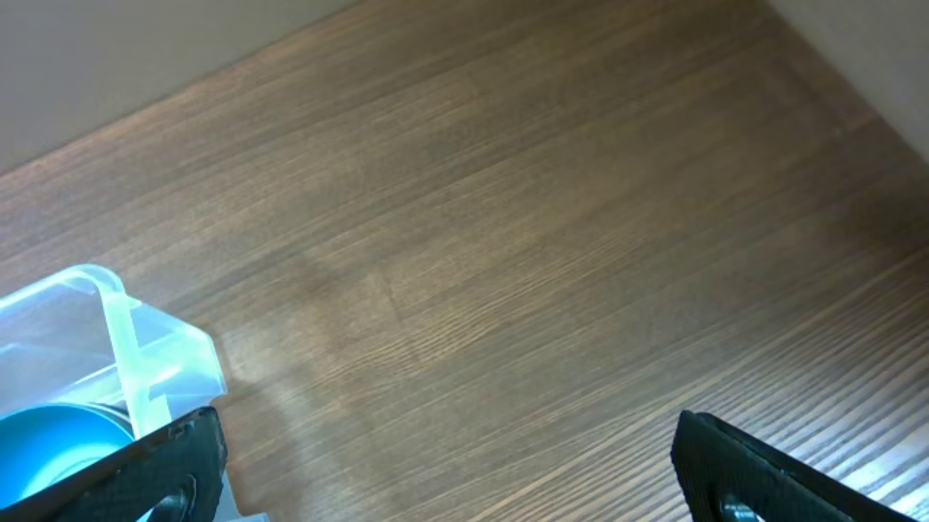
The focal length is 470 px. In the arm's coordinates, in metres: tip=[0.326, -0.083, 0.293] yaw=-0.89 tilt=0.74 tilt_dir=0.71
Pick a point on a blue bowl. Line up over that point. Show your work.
Blue bowl: at (60, 437)
Spot straight below the gripper: (473, 415)
Offset right in the image ≈ -0.310 m
Offset up in the image ≈ -0.018 m
Image right, in the arm's axes = (cos(yaw), sin(yaw)) = (cos(-0.89), sin(-0.89)) = (0.629, -0.777)
Image up, in the arm's axes = (-sin(yaw), cos(yaw)) = (0.777, 0.629)
Move = offset right × image right + offset up × image up = -0.310 × (0.629, -0.777) + (-0.018) × (0.777, 0.629) = (-0.209, 0.230) m
Goal = tip + move = (0.326, -0.083) + (-0.209, 0.230) = (0.117, 0.147) m
Distance to move = √((-0.209)² + 0.230²) = 0.311 m
Lined up to begin with (within 0.02 m)? 0.311 ≥ 0.02, so no
